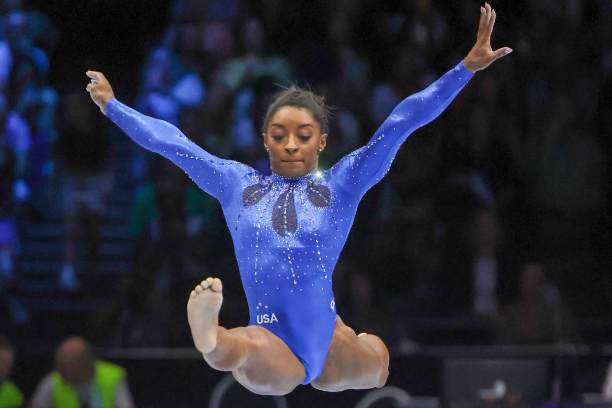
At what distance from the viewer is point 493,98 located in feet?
46.9

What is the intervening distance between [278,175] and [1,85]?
284 inches

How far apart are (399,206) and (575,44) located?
2.47 m

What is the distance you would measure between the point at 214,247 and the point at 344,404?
6.70ft

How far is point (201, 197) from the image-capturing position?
45.4ft

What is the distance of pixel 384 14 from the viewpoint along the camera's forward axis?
50.1ft

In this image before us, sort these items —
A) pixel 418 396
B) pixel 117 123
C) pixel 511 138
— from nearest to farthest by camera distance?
pixel 117 123
pixel 418 396
pixel 511 138

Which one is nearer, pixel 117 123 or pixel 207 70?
pixel 117 123

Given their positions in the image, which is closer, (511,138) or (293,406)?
(293,406)

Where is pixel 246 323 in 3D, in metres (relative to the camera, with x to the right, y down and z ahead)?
(-0.41, 0.81, 12.61)

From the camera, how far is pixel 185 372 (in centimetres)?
1190

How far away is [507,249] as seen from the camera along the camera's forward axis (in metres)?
13.7

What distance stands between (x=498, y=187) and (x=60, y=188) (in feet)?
11.6

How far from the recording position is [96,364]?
11734mm

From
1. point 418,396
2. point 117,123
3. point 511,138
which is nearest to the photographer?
point 117,123

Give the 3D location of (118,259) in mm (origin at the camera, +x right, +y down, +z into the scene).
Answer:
(-1548, 461, 15250)

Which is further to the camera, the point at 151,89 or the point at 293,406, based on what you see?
the point at 151,89

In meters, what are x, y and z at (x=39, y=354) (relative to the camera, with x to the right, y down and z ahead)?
(-1.76, 0.99, 12.20)

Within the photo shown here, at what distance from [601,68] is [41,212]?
4.71 m

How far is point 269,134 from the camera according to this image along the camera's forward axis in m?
7.61

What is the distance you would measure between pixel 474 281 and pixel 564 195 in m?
1.14

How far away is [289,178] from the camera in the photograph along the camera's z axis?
304 inches

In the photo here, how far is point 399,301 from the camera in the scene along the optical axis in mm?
13211
